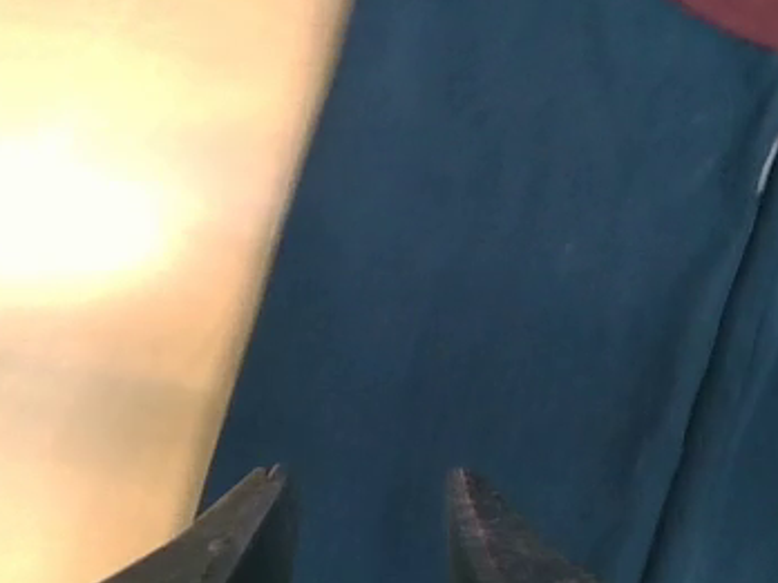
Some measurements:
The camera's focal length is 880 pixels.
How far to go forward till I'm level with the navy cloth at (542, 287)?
8.7 cm
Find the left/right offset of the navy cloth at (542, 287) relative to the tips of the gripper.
4.4 cm right
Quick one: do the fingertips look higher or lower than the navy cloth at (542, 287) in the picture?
lower
